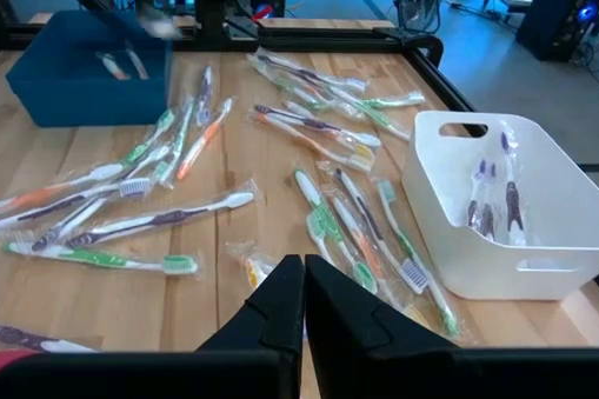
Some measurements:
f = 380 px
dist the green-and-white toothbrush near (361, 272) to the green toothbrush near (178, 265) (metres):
0.16
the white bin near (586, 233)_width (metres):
0.21
